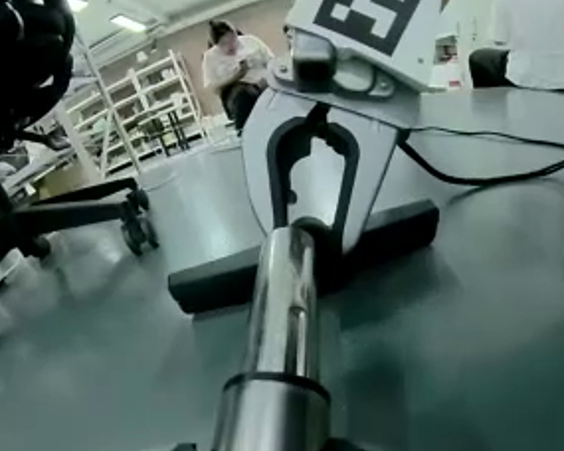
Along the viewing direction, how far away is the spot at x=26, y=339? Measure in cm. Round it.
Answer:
Depth: 35 cm.
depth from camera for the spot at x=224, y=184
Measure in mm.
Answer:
The depth is 755 mm.
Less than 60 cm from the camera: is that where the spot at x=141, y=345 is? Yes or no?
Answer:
yes
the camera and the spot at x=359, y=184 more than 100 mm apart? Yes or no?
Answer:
yes
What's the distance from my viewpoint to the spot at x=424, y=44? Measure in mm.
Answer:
I'd say 207 mm.
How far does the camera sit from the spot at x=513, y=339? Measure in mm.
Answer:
Maybe 185 mm.
